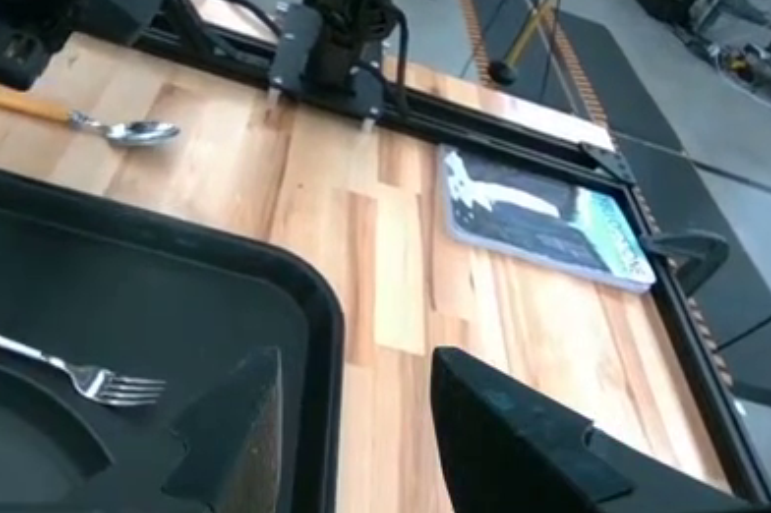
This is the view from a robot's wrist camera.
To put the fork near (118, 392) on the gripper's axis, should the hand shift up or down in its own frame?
down
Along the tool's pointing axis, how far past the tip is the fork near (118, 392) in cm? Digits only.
23.7
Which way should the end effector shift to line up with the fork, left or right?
left
